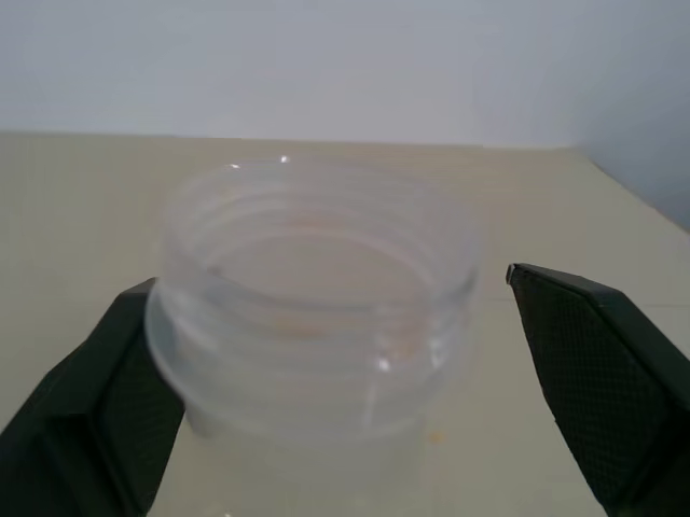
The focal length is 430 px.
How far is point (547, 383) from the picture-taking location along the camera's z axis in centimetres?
8.4

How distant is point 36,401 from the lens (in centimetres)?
5.9

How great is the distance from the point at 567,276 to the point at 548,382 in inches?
0.86

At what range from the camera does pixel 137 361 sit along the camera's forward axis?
6.7cm

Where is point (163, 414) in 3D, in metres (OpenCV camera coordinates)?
(-0.032, 0.028, 0.077)

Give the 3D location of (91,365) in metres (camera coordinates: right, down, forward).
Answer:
(-0.037, 0.016, 0.063)

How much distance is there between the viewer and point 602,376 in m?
0.069

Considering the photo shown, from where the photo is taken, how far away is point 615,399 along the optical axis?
0.066m

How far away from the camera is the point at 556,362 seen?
8.1 cm

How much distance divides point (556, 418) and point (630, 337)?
0.024m

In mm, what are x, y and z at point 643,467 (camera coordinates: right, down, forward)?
(45, 31, 62)

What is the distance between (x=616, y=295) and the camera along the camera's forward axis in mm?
75

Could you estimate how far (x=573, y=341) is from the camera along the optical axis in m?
0.076

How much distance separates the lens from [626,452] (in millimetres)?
65
